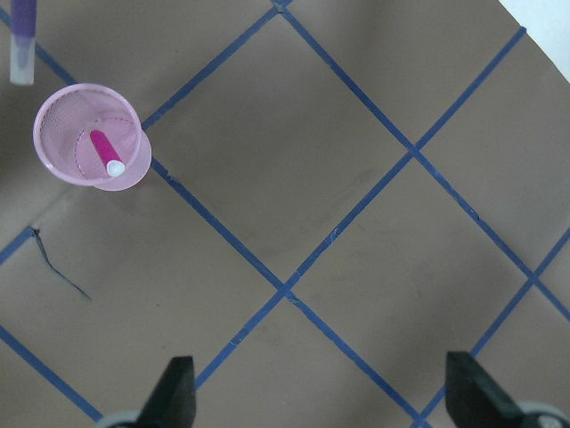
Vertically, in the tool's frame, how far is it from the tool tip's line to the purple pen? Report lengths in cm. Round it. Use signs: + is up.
+17
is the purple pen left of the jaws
Yep
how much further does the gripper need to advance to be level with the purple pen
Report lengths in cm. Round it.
18
